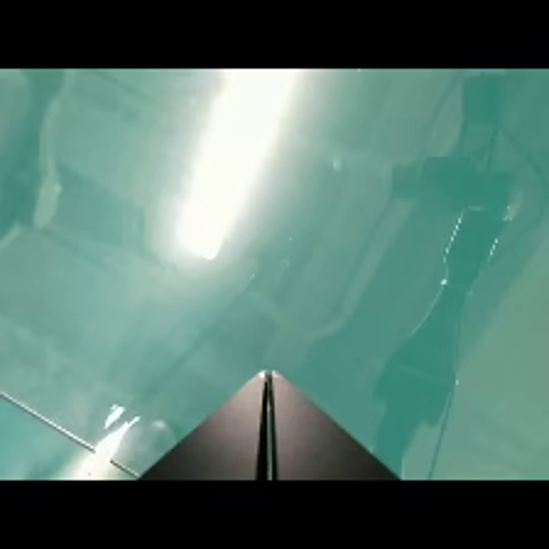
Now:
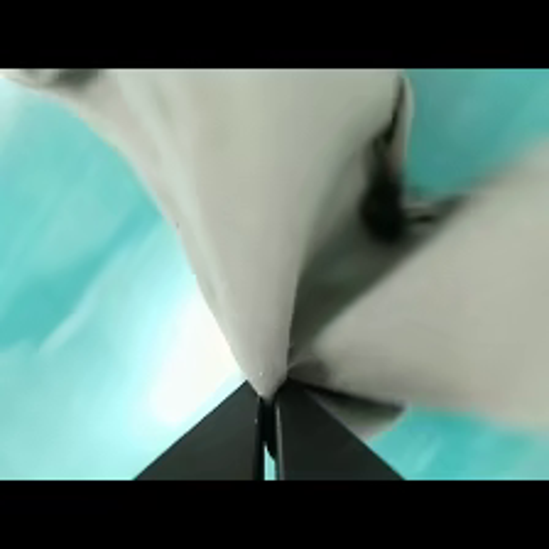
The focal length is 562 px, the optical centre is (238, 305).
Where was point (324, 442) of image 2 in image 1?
on the gripper
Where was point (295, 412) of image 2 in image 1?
on the gripper
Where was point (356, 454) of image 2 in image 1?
on the gripper
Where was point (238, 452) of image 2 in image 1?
on the gripper
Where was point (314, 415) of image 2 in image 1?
on the gripper
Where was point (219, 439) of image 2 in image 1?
on the gripper
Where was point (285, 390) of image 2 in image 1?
on the gripper
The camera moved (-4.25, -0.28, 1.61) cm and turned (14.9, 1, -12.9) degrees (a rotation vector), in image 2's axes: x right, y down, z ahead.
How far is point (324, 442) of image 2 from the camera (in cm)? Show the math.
In image 1: it moves with the camera, so can't triangulate
Estimated depth ≈ 12.0 cm
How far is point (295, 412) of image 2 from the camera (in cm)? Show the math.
In image 1: it moves with the camera, so can't triangulate
Estimated depth ≈ 13.7 cm
